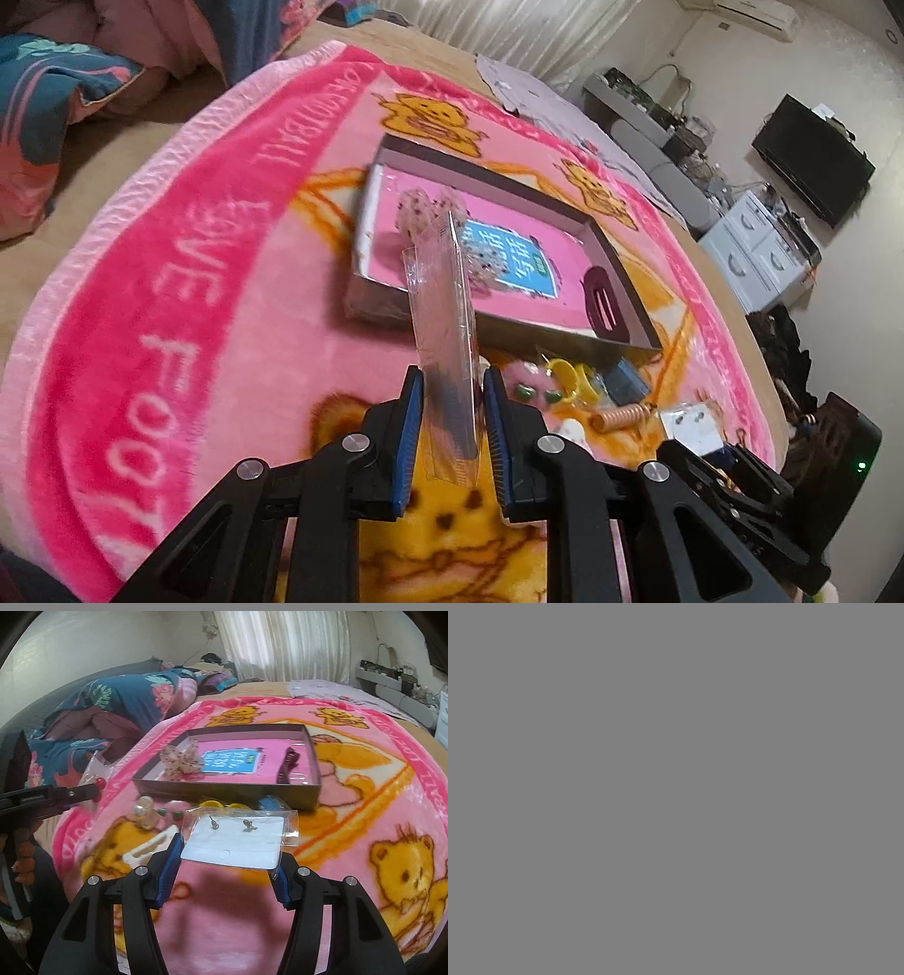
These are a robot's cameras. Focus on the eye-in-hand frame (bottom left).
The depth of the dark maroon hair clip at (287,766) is 24 centimeters.
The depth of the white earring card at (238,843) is 10 centimeters.
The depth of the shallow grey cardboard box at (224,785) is 21 centimeters.
